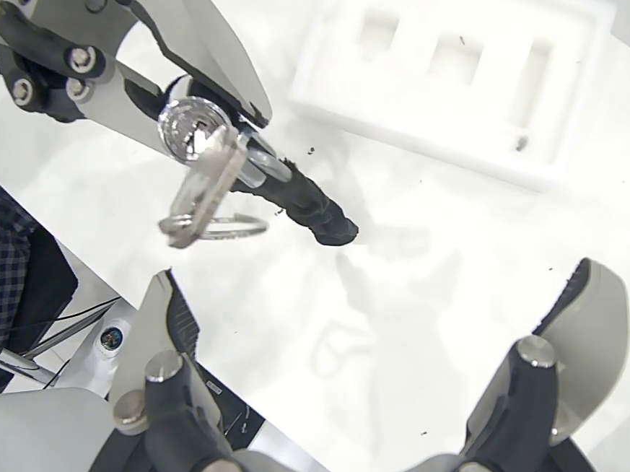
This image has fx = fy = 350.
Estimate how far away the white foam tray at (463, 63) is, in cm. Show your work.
True size ~ 30.7 cm
Edges: (315, 14), (585, 100)
Size in pixels = sqrt((585 - 315)**2 + (100 - 14)**2) = 283 px
Depth = focal length * true size / size in pixels = 350 * 30.7 / 283 = 38.0 cm
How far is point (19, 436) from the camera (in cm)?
30.1
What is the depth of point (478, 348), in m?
0.386
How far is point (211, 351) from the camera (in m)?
0.419
